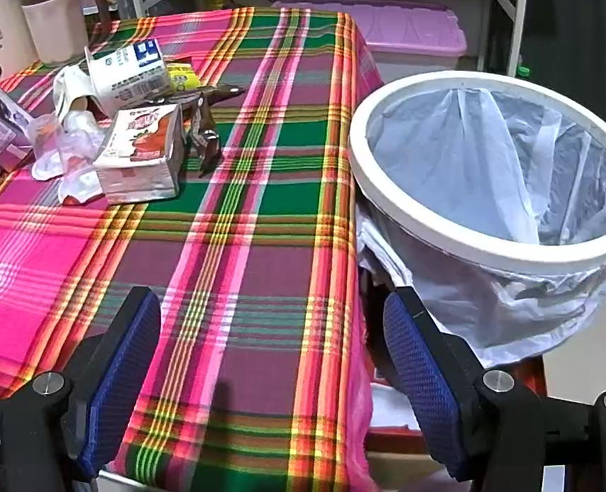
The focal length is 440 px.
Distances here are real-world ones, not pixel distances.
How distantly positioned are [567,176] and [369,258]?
0.226 meters

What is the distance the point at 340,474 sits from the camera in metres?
0.168

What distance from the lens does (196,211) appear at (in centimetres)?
27.0

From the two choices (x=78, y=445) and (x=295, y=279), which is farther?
(x=295, y=279)

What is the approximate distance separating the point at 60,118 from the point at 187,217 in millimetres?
190

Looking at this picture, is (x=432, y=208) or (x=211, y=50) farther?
(x=211, y=50)

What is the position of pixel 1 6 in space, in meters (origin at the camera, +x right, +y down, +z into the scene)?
(-0.391, -0.301, 0.403)

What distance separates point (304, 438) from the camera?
0.172m

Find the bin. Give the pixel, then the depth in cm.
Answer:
(498,164), 40.7 cm

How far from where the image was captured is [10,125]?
0.287m

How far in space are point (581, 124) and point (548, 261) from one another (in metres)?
0.202

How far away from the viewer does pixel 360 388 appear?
207mm

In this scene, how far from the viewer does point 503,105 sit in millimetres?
381

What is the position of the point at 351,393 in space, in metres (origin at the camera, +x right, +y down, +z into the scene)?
(0.023, 0.069, 0.197)

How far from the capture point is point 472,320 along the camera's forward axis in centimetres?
28.1

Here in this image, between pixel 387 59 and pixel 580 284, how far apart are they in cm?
82.0

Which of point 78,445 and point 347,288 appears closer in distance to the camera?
point 78,445

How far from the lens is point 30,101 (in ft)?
1.316
